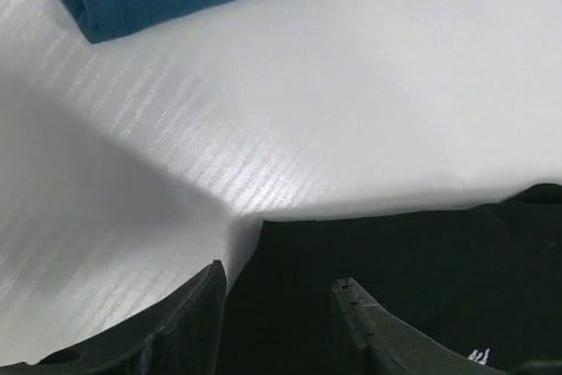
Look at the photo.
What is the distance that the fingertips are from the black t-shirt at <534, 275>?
Approx. 23.1 centimetres.

